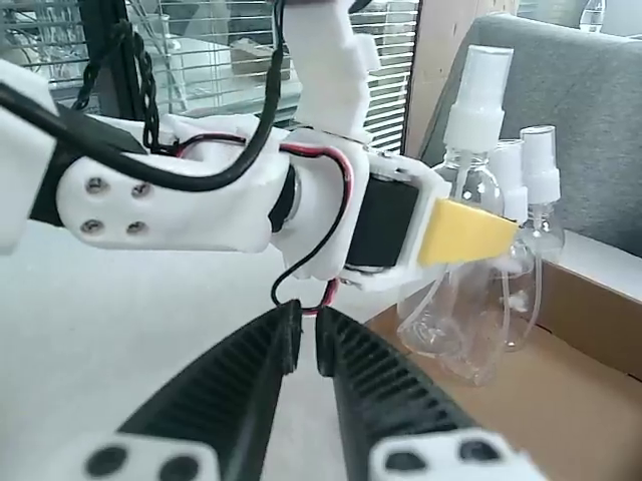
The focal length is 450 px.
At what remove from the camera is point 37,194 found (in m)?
0.103

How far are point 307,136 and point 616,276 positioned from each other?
0.381 metres

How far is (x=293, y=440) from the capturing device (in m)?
0.256

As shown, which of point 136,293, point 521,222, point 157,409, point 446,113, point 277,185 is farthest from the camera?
point 446,113

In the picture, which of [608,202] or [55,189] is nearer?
[55,189]

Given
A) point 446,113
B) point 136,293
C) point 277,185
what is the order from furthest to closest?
1. point 446,113
2. point 136,293
3. point 277,185

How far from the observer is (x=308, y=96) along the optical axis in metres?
0.157

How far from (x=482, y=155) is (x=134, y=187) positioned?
0.510 ft

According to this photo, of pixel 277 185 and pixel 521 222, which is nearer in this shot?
pixel 277 185

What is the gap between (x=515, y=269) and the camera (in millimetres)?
273

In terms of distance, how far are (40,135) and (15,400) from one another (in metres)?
0.243

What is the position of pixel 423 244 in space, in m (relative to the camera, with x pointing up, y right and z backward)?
(-0.001, 0.032, -0.155)

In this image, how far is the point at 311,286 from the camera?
1.257ft

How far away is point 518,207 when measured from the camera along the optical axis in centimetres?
24.6

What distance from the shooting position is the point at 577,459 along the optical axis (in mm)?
256

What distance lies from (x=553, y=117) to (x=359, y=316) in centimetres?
31.0

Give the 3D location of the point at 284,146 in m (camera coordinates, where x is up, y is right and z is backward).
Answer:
(0.030, -0.015, -0.142)

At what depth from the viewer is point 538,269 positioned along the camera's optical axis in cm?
29.4

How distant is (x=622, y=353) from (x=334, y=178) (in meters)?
0.271

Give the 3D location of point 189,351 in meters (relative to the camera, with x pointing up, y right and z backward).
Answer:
(-0.076, -0.097, -0.310)

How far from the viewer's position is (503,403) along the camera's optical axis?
0.287 metres

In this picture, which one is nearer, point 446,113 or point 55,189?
point 55,189

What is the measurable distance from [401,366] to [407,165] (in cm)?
7.0
